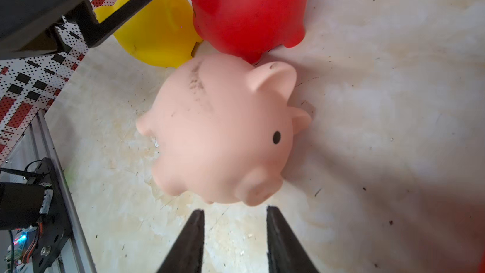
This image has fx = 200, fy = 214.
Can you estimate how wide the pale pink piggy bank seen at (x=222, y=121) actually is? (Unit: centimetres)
11.2
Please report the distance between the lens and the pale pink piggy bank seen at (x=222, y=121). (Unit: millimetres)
111
